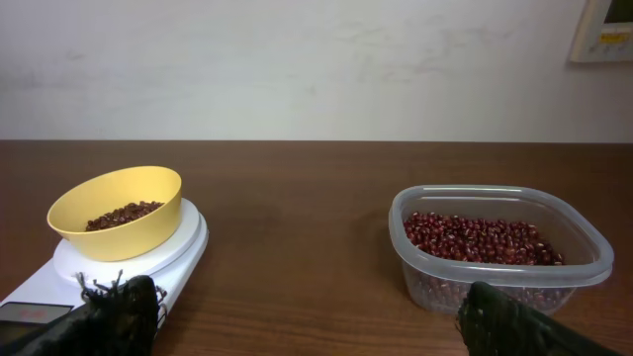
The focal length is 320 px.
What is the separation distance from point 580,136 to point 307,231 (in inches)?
21.34

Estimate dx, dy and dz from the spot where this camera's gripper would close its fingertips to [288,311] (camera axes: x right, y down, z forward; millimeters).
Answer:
(-23, 87, 198)

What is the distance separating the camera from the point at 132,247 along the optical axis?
29.4 centimetres

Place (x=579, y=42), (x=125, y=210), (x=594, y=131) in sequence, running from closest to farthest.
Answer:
(x=125, y=210), (x=579, y=42), (x=594, y=131)

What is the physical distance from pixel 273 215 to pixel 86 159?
43.0cm

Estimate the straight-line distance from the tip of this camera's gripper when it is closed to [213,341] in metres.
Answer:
0.221

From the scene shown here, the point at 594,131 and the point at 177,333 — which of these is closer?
the point at 177,333

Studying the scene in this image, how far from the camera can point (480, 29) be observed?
509 mm

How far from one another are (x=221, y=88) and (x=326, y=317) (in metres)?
0.475

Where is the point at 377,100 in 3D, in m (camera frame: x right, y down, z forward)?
(0.116, -0.140, 0.585)

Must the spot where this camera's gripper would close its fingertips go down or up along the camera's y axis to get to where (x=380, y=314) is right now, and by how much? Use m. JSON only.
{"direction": "down", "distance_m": 0.087}

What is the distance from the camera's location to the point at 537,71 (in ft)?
1.740

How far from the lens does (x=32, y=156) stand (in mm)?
634

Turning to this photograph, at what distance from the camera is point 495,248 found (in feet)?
0.960

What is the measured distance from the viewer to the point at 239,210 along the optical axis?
0.438 meters

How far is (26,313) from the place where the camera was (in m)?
0.277

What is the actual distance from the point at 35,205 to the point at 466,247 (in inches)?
22.95

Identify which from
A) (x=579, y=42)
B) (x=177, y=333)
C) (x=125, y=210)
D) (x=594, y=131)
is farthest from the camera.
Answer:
(x=594, y=131)

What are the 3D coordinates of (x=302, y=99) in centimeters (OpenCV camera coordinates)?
(-2.1, -14.6, 60.0)

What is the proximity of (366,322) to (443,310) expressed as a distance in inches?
2.65

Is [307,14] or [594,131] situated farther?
[594,131]

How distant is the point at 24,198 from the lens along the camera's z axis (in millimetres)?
492

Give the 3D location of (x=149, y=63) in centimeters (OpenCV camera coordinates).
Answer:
(-30.8, -21.4, 59.9)

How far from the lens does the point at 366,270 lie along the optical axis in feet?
1.086

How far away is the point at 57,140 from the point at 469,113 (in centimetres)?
85.8

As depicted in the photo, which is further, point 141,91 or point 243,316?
point 141,91

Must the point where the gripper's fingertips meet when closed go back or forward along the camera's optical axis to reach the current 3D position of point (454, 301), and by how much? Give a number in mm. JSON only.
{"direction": "forward", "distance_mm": 166}
